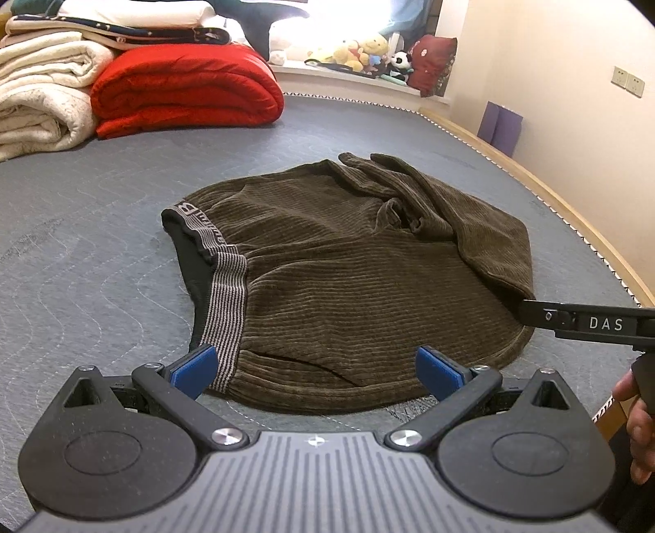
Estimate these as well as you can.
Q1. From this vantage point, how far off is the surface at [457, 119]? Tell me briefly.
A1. The distance between the lens and the surface at [457, 119] is 154.8 centimetres.

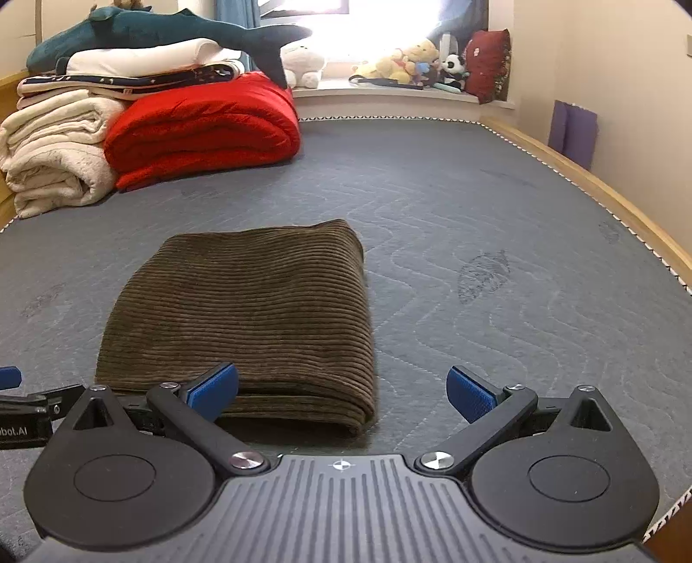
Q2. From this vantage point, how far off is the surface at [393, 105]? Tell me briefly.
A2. The distance between the lens and the surface at [393, 105] is 128.8 centimetres.

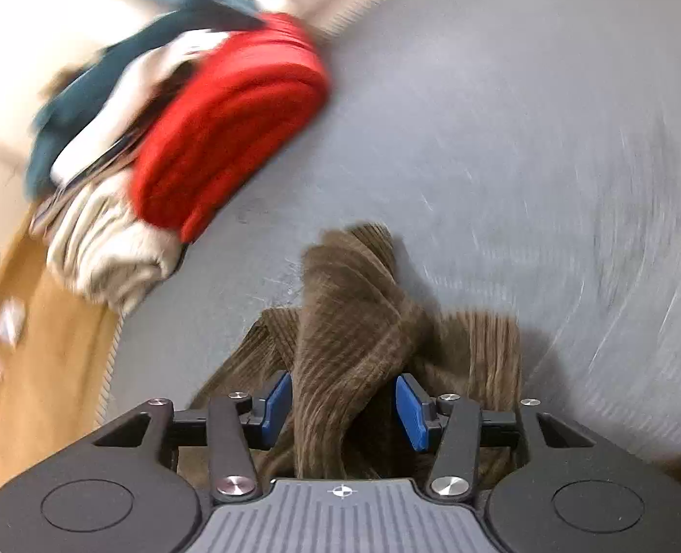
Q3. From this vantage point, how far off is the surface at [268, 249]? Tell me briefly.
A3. The distance between the lens and the surface at [268, 249] is 64.5 centimetres.

